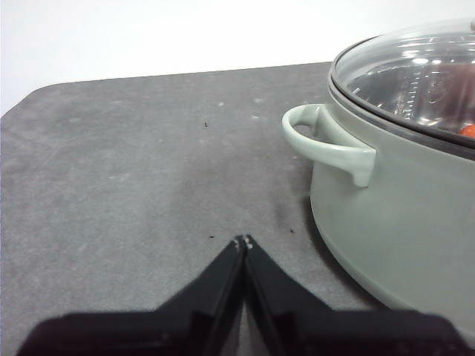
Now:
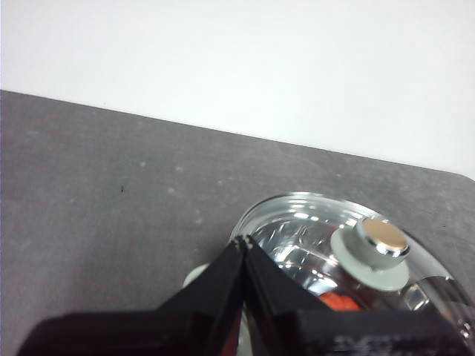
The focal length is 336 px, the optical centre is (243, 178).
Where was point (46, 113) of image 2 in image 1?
[125, 87]
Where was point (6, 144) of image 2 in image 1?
[94, 114]
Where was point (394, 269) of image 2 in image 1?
out of view
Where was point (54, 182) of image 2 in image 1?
[141, 131]
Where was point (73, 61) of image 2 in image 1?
[136, 32]
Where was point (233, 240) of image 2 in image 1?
on the gripper
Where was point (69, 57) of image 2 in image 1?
[131, 29]
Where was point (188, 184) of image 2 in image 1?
[271, 109]
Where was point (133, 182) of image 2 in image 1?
[215, 118]
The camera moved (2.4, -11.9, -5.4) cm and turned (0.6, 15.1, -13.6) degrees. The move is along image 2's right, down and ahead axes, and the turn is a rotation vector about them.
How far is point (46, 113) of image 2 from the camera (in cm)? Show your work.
Match in image 1: (125, 87)
Lens distortion: small
Without the rotation = (125, 87) rotated by (-0.6, -15.1, 13.6) degrees = (44, 39)
Parallax in y = 39 - 113 = -74 px
Pixels from centre = 39 - 178 = -139 px
Depth = (focal length × move down - pixels from centre × move ahead) / parallax = (336 × (-11.9) - (-139) × (-5.4)) / (-74) = (-3998.4 - 750.6) / (-74) = -4749 / (-74) = 64.2 cm
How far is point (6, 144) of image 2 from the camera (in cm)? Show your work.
Match in image 1: (94, 114)
Lens distortion: small
Without the rotation = (94, 114) rotated by (-0.6, -15.1, 13.6) degrees = (-4, 57)
Parallax in y = 57 - 144 = -87 px
Pixels from centre = 57 - 178 = -121 px
Depth = (focal length × move down - pixels from centre × move ahead) / parallax = (336 × (-11.9) - (-121) × (-5.4)) / (-87) = (-3998.4 - 653.4) / (-87) = -4651.8 / (-87) = 53.5 cm
